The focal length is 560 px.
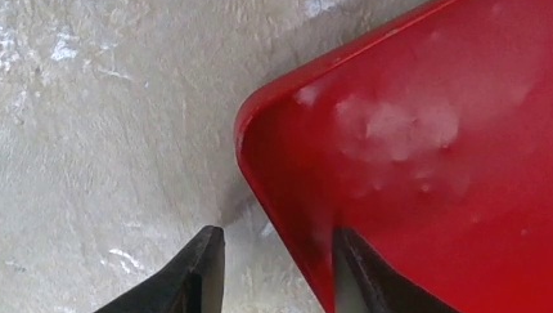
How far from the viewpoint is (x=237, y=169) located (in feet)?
0.50

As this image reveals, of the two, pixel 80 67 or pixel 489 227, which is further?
pixel 489 227

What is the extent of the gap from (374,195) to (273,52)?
0.05 m

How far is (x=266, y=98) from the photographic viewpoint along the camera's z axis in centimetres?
13.8

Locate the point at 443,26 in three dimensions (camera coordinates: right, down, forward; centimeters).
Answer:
(4.2, -3.2, 14.0)

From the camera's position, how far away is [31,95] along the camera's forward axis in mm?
140

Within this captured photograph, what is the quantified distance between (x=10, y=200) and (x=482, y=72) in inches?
5.10

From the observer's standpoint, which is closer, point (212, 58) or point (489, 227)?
point (212, 58)

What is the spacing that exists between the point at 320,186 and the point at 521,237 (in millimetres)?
65

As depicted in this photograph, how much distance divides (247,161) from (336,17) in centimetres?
4.3

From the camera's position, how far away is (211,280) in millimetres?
121

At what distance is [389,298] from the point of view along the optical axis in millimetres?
93

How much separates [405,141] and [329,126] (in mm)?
21

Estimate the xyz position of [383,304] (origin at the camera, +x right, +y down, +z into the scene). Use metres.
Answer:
(0.018, 0.024, 0.090)

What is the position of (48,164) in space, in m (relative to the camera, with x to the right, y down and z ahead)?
(-0.060, 0.002, 0.147)

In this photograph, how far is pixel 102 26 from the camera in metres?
0.14

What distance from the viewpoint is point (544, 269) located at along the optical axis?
6.71 inches

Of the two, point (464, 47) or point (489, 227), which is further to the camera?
point (489, 227)

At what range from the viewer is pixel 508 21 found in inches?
5.57

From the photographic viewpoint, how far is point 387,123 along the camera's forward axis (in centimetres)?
14.8

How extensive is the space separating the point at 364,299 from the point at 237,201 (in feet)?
0.22
